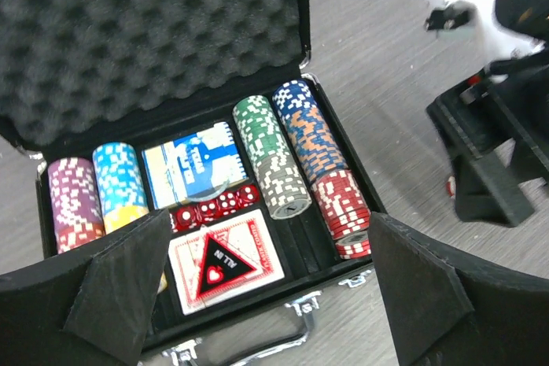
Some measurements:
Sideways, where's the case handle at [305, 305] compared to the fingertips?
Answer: It's 1.1 inches right.
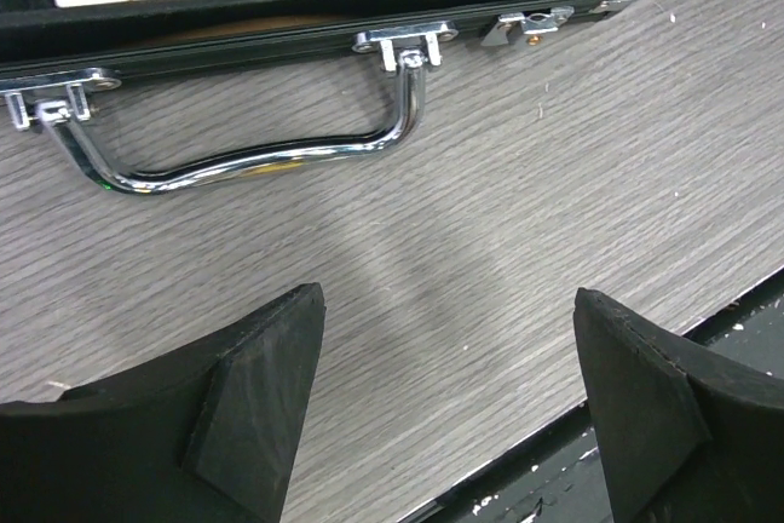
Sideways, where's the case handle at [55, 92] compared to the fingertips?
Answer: It's 4.3 inches left.
